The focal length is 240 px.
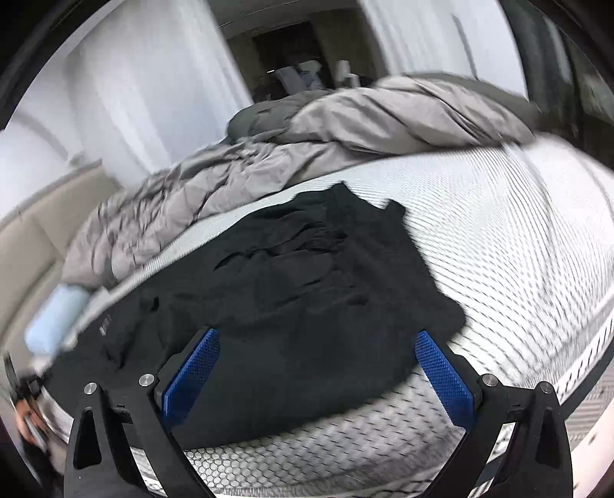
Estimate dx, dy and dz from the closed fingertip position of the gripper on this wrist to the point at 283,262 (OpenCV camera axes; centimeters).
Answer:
(-3.5, -4.0, 13.5)

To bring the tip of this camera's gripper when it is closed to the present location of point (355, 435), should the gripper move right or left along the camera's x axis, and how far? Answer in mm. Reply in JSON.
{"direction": "right", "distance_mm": 26}

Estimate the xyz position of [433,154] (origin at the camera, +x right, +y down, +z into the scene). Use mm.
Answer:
(263, -245, 434)

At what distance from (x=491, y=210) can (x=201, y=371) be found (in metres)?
0.334

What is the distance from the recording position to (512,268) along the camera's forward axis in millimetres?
168

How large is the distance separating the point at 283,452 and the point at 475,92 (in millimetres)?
671

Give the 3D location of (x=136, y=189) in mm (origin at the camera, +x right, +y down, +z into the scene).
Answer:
(-807, -344, 811)

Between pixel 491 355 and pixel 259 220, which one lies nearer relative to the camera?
pixel 491 355

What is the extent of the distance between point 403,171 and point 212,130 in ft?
6.254

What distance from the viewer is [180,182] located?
2.558ft

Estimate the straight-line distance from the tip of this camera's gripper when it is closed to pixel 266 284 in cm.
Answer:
13.3

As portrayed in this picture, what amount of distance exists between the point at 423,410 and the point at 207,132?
223.2 centimetres

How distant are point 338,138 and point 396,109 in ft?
0.558

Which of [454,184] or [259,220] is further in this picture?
[259,220]

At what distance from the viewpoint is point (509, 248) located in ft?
0.609

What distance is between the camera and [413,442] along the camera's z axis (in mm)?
105

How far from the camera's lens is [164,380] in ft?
0.208

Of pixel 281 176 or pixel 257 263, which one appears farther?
pixel 281 176

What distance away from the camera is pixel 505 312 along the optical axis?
0.469ft

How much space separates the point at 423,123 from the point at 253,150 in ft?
1.684

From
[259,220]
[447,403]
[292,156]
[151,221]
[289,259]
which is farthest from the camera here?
[151,221]

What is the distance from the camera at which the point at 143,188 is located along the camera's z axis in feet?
2.680

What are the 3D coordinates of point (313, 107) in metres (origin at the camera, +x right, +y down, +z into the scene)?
(-0.001, -0.439, 0.551)

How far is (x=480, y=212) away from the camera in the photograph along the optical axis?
0.244m

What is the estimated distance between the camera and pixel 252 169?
0.650 m

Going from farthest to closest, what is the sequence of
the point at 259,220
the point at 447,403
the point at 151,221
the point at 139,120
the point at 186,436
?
the point at 139,120, the point at 151,221, the point at 259,220, the point at 186,436, the point at 447,403

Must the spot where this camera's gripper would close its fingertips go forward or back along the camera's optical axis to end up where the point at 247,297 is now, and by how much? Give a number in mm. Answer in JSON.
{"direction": "forward", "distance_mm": 121}
